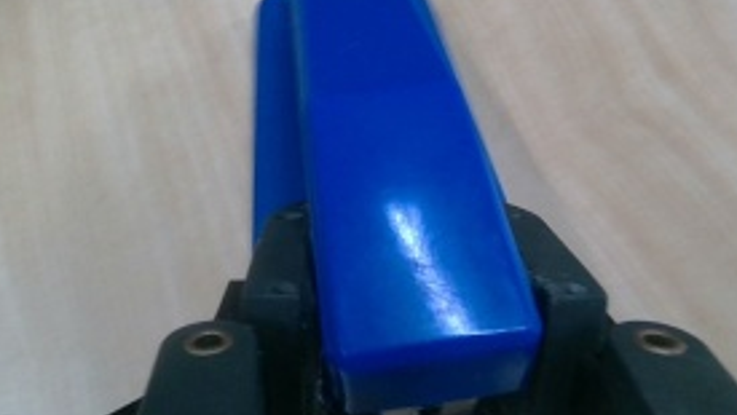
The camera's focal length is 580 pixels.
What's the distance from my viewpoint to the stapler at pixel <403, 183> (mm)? approximately 86 mm
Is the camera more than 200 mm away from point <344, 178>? no
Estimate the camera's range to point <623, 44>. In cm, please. approximately 16.7 cm
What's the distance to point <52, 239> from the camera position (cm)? approximately 13.8 cm
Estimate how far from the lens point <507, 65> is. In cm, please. approximately 16.3 cm
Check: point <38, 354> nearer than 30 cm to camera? yes
